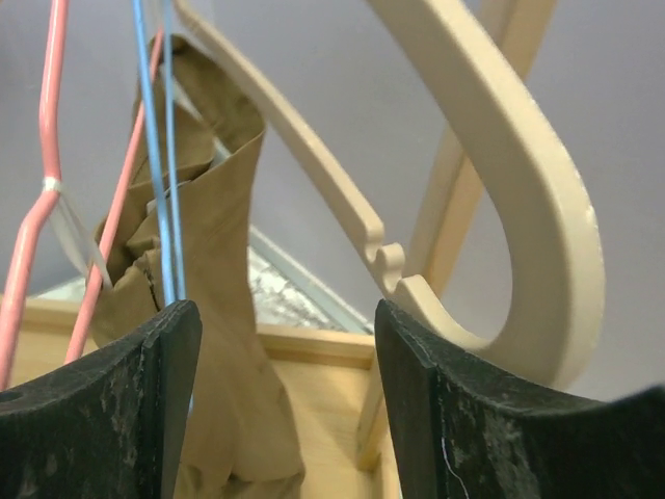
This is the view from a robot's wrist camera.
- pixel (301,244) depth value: 672 millimetres
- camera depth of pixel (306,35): 495 millimetres
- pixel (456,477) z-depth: 71 millimetres
